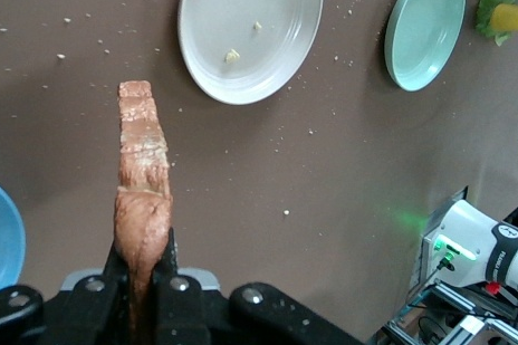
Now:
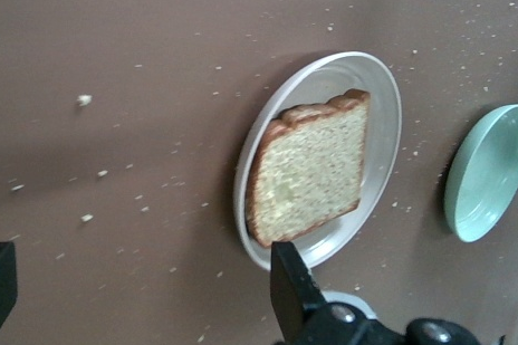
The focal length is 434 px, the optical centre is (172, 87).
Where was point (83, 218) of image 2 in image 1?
[58, 56]
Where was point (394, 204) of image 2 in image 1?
[336, 58]
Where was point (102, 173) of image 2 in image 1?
[67, 20]
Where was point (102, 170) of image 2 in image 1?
[66, 17]
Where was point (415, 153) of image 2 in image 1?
[350, 12]
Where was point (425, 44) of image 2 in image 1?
out of view
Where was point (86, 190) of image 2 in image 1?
[56, 34]
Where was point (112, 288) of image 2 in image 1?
[91, 115]
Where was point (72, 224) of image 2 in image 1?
[50, 61]
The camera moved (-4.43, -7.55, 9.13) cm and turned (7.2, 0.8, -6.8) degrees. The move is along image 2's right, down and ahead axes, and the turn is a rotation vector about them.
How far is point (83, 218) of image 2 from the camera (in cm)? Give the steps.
Same point in image 1: (58, 56)
Lens distortion: small
With the camera's turn undone = (58, 56) rotated by (-7.2, -0.8, 6.8) degrees = (53, 97)
Shift in y = 97 − 218 = -121 px
Pixels from centre = 97 − 87 = 10 px
Depth = (focal length × move down − pixels from centre × move ahead) / shift = (434 × (-7.55) − 10 × 9.13) / (-121) = (-3276.7 − 91.3) / (-121) = -3368 / (-121) = 27.8 cm
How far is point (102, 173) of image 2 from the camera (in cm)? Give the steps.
Same point in image 1: (67, 20)
Lens distortion: small
With the camera's turn undone = (67, 20) rotated by (-7.2, -0.8, 6.8) degrees = (67, 63)
Shift in y = 63 − 173 = -110 px
Pixels from centre = 63 − 87 = -24 px
Depth = (focal length × move down − pixels from centre × move ahead) / shift = (434 × (-7.55) − (-24) × 9.13) / (-110) = (-3276.7 − (-219.12)) / (-110) = -3057.58 / (-110) = 27.8 cm
